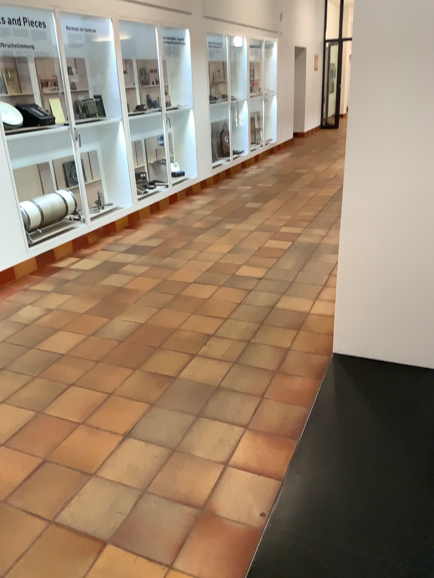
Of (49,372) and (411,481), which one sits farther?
(49,372)

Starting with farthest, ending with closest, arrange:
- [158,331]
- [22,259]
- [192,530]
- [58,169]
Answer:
1. [58,169]
2. [22,259]
3. [158,331]
4. [192,530]

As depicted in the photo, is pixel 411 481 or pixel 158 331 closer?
pixel 411 481

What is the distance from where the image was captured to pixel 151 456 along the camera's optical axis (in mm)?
2090

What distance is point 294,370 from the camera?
2670mm

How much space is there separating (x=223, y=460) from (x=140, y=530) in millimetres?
457

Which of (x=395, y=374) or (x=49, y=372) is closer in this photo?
(x=395, y=374)

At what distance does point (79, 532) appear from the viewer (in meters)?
1.74

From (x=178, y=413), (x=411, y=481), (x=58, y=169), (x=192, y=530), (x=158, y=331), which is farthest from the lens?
(x=58, y=169)

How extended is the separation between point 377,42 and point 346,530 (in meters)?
2.01

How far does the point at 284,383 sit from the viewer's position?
8.38ft

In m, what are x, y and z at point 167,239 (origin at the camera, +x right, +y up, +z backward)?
(-0.50, 0.45, -4.96)

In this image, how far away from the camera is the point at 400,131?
7.27 feet

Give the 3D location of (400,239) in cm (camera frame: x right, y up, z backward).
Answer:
(92, 22, -239)

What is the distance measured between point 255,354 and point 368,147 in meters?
1.30

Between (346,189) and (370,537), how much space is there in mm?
1556

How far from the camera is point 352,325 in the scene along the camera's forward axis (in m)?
2.68

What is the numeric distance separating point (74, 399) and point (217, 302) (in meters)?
1.35

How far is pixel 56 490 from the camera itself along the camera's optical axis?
6.33 ft

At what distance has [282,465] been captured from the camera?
79.3 inches

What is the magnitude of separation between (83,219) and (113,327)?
83.1 inches

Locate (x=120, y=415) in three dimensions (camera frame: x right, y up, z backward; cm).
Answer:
(-47, -65, -236)

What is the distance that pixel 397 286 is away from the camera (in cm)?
249
